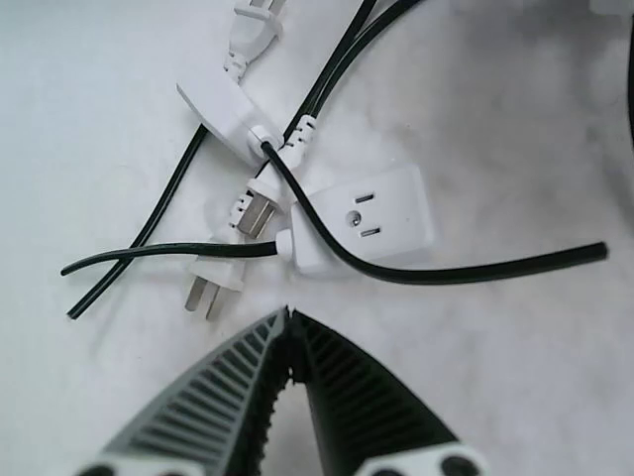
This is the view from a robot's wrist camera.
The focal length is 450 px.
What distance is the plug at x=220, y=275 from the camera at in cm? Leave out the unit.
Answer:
17.6
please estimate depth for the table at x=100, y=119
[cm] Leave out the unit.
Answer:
25.4
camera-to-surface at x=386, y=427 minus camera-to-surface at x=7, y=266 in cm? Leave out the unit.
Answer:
-16.6
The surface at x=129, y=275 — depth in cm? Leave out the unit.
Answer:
21.2
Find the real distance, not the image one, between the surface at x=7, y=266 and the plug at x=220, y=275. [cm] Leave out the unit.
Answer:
15.8
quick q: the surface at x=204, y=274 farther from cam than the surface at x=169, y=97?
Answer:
no
